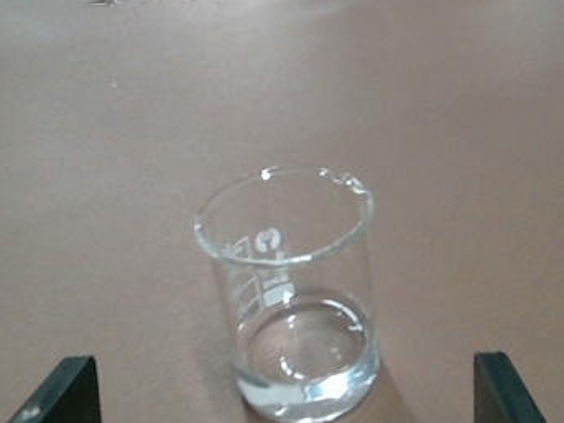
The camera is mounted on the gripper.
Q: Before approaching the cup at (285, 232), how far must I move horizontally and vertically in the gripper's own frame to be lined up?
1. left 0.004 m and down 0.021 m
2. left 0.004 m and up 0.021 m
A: 2. left 0.004 m and up 0.021 m
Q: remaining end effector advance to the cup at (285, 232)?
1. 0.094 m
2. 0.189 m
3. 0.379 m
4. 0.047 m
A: 4. 0.047 m
